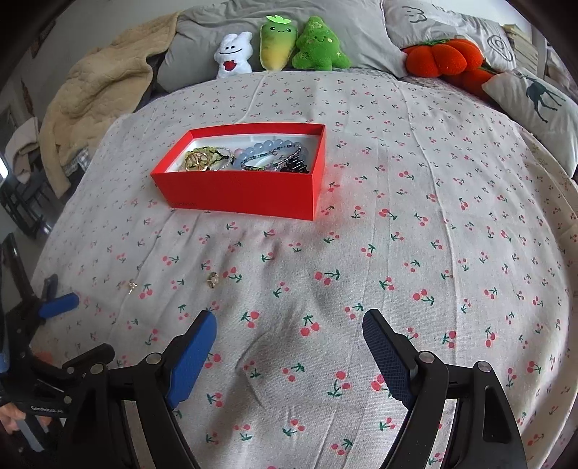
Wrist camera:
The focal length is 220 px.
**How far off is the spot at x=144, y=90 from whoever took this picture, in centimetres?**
54.6 cm

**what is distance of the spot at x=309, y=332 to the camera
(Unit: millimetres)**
149 mm

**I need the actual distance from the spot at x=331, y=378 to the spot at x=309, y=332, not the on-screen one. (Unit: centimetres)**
3.7 cm

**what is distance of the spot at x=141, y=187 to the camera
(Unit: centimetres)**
26.8 cm

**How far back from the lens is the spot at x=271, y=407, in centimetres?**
11.5 cm

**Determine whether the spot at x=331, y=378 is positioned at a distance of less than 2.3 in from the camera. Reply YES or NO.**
NO

